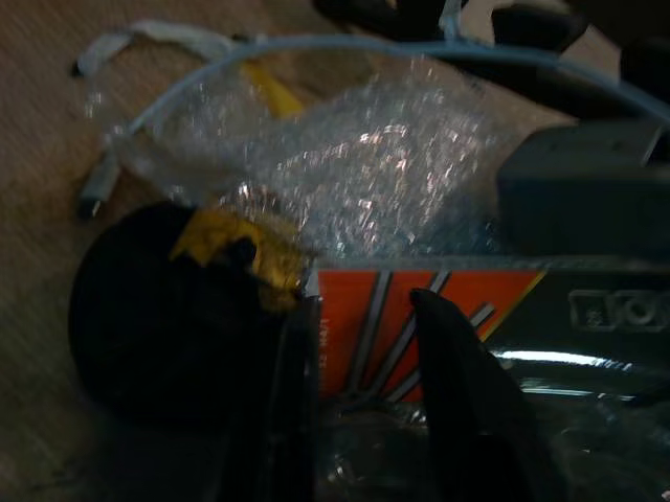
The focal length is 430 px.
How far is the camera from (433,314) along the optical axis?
0.315 feet

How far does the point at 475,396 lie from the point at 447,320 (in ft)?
0.076

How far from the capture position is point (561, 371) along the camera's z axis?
0.112 meters

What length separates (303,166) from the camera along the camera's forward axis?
12.1 cm

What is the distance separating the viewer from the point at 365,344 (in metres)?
0.112

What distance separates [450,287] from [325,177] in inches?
1.88

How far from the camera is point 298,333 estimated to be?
94 mm

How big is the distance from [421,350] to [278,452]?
0.134 ft

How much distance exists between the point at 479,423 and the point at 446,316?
0.101 ft

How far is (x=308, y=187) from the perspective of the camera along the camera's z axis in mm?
119

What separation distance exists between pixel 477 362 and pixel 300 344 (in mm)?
36

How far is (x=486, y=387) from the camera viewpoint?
73 mm

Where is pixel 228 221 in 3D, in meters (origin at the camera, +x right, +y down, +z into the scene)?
(-0.029, -0.006, 0.114)

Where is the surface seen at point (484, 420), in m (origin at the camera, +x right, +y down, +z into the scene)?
(0.023, 0.028, 0.066)

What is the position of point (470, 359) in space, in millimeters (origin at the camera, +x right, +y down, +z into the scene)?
(25, 22, 79)

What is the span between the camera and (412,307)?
106 millimetres

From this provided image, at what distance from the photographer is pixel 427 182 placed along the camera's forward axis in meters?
0.125

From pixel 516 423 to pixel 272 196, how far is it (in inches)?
3.07
